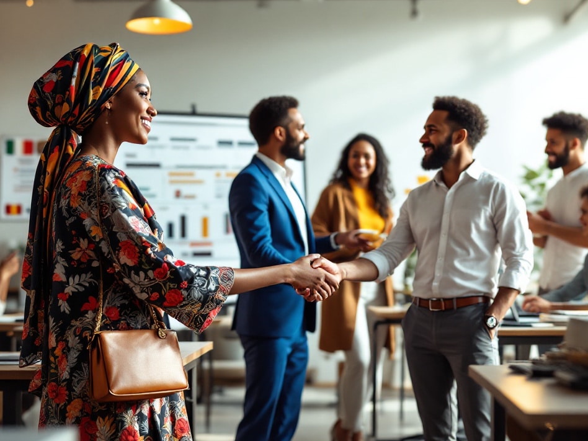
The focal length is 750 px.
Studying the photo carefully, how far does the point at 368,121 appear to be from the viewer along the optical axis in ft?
22.6

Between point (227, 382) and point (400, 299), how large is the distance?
1.83m

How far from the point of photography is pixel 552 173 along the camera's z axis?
21.4 ft

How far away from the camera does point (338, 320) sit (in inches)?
160

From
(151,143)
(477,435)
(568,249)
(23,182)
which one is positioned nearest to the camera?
(477,435)

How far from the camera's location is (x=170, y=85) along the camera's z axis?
6.95 metres

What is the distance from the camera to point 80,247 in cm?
175

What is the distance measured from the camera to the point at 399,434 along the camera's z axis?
4.67 m

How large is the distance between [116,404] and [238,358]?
190 inches

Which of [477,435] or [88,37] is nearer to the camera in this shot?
[477,435]

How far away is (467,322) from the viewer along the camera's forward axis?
8.17 ft

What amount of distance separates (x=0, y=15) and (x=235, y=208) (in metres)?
5.10

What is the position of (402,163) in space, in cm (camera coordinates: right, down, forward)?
(98, -52, 678)

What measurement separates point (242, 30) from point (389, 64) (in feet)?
4.60

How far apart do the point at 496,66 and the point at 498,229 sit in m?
4.61

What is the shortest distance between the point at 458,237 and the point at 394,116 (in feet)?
14.4

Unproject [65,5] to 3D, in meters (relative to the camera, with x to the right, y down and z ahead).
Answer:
(-2.15, -2.03, 7.08)

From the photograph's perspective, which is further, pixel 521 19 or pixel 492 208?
pixel 521 19

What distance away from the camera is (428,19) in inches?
273

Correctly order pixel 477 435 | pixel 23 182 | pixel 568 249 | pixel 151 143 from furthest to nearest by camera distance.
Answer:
pixel 23 182 > pixel 151 143 > pixel 568 249 > pixel 477 435

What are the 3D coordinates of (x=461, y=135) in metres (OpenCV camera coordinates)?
(0.61, -0.31, 2.74)

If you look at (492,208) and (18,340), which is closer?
(492,208)

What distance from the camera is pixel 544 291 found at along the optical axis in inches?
173
